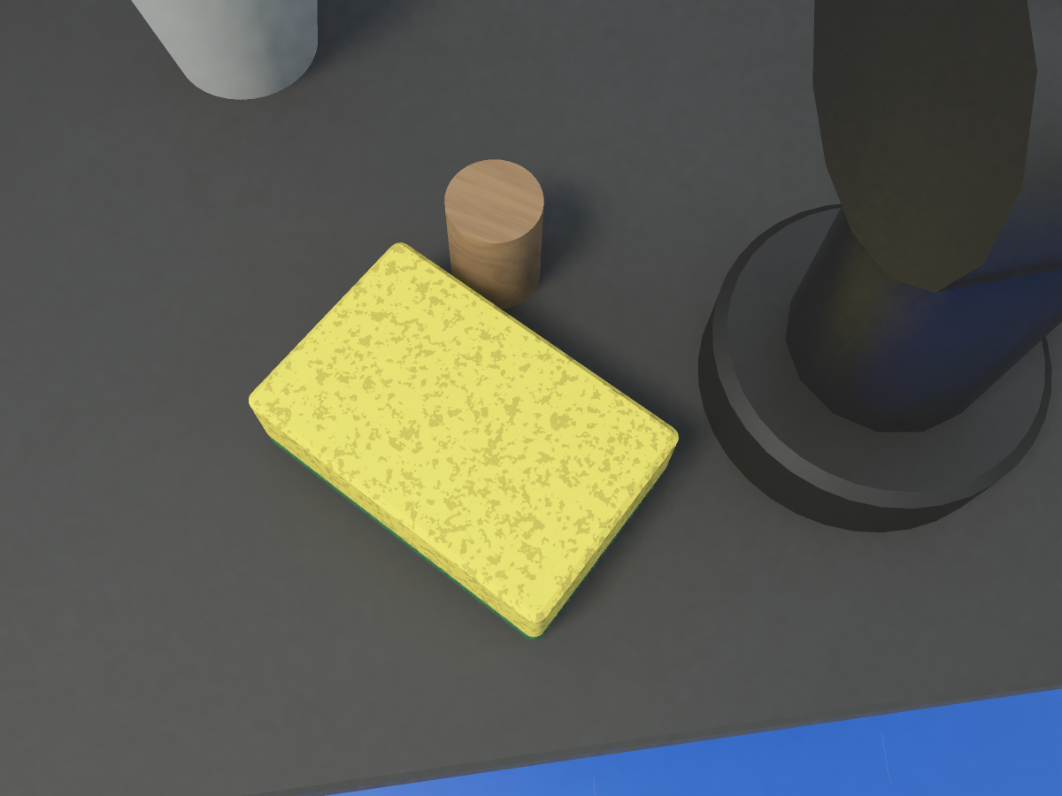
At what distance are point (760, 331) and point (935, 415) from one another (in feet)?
0.191

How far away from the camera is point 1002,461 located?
1.008ft

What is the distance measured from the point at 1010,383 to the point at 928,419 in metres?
0.038

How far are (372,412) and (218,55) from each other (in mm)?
155

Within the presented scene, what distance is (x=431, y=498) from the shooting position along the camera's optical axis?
300 millimetres

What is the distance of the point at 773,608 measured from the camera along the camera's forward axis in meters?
0.323

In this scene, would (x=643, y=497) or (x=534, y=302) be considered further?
(x=534, y=302)

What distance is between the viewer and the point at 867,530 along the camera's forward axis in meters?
0.328

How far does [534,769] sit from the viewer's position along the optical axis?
1.125 m

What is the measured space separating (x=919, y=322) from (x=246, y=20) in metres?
0.246

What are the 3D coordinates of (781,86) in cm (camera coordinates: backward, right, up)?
(-40.5, 10.0, 12.5)

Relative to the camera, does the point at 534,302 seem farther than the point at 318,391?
Yes

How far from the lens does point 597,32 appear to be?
414mm

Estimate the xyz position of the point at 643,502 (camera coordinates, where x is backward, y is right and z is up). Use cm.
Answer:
(-33.6, 3.7, -3.5)

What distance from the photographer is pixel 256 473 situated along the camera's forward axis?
0.337 meters

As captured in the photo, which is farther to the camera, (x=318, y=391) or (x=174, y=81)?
(x=174, y=81)

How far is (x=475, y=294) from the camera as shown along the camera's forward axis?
12.88 inches
